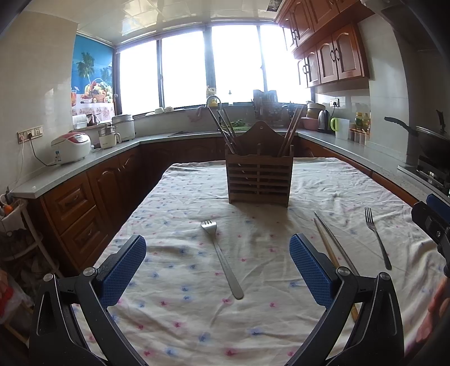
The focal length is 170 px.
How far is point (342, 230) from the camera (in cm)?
26.3
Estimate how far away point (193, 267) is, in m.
0.23
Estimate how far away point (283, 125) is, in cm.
167.1
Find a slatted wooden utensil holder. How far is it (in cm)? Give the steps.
Location: (260, 178)
Endpoints: (255, 202), (261, 121)
Apparent span = sqrt((261 - 255)^2 + (202 - 121)^2) = 81 px
Real span ≈ 19.1 cm
Distance = focal length * real span / apparent span = 170 * 19.1 / 81 = 40.1 cm
